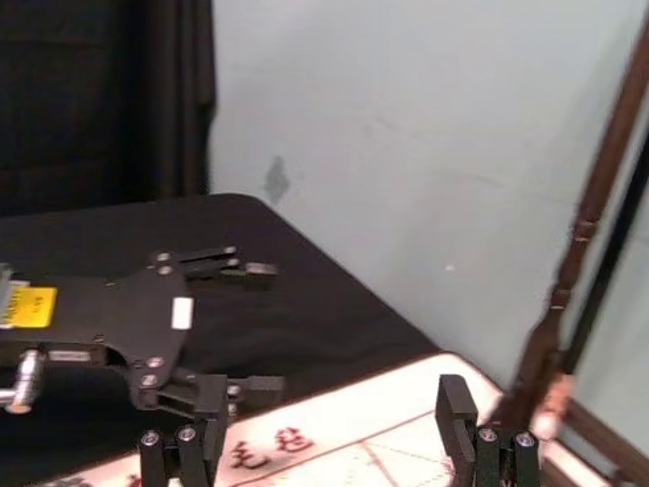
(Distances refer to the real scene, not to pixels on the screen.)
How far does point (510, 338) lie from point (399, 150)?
205mm

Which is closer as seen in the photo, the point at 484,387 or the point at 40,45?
the point at 484,387

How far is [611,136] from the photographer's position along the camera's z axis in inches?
9.34

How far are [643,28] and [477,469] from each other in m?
0.197

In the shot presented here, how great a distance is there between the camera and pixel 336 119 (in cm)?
60.0

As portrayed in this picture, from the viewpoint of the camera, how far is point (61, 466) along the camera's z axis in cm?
33.9

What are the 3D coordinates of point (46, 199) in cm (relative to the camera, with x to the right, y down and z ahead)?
(-47.4, -7.6, 86.9)

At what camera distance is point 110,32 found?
81.0 centimetres

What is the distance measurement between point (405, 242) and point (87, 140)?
611 millimetres

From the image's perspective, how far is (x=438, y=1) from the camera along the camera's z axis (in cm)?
44.8

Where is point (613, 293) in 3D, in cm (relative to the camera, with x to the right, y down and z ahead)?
(19.9, 3.4, 36.4)

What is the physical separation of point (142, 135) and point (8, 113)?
0.208m

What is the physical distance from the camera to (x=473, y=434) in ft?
0.471

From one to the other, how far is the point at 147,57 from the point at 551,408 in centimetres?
80.1

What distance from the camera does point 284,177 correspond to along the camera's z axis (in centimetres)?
72.0

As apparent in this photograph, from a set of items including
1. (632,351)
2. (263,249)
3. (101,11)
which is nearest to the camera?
(632,351)

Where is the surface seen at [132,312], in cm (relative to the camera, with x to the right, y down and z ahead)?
(-10.3, 3.7, 27.7)

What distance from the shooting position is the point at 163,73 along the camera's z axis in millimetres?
823

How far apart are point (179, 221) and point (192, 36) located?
1.084ft

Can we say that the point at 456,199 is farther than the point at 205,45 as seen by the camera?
No

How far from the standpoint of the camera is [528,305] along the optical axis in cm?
42.4

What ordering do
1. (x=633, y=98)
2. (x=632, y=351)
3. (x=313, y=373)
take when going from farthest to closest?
(x=313, y=373) → (x=632, y=351) → (x=633, y=98)

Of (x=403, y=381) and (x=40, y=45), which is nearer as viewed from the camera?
(x=403, y=381)
